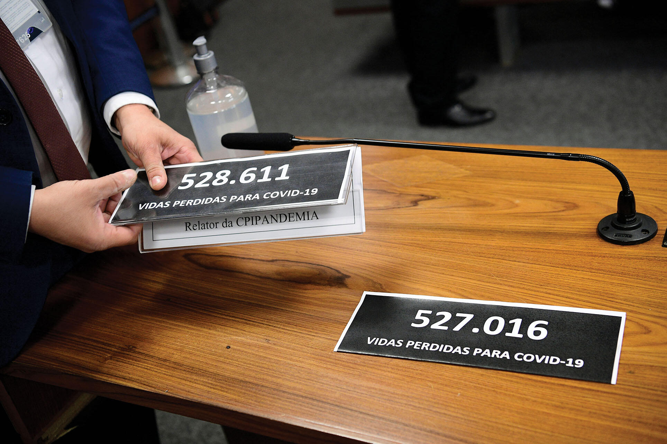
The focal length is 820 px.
Could you tell me whether the white dress shirt cuff at (123, 102) would fit into a gap 9.4 centimeters wide? (yes/no)
Yes

Confirm or deny: the black microphone foam windscreen is wider than 4 centimeters. (yes/no)
No

Exceeds 5 centimeters in width: the hand sanitizer bottle at (217, 108)? (yes/no)
Yes

Along its longest axis, how long is the hand sanitizer bottle at (217, 108)? Reply in plain English.
Based on the photo, the length of the hand sanitizer bottle at (217, 108) is estimated at 17.8 centimeters.

Guess how far the black dress shoe at (456, 116) is from the lens. Reply in plain English.
The estimated depth of the black dress shoe at (456, 116) from the camera is 234.2 centimeters.

Before I go further, how long is the black microphone foam windscreen? Reply in plain English.
The longest side of the black microphone foam windscreen is approximately 8.9 centimeters.

